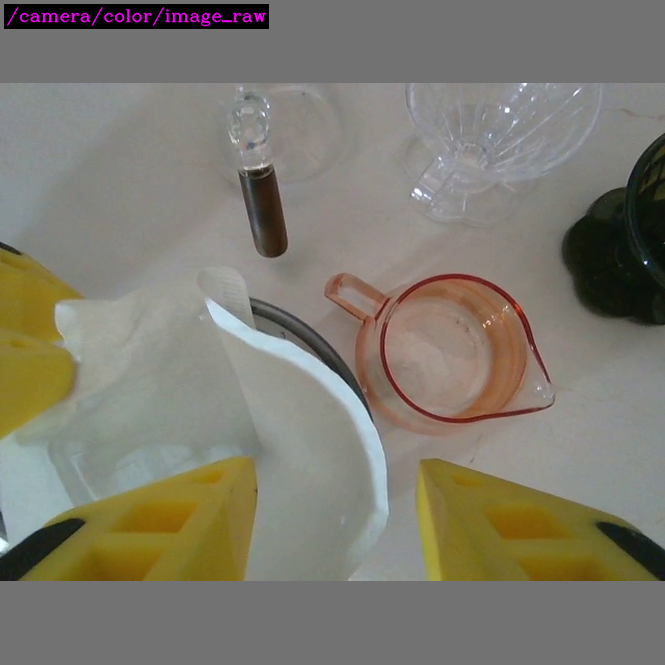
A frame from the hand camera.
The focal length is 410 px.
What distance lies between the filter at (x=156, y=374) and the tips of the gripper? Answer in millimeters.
68 millimeters.
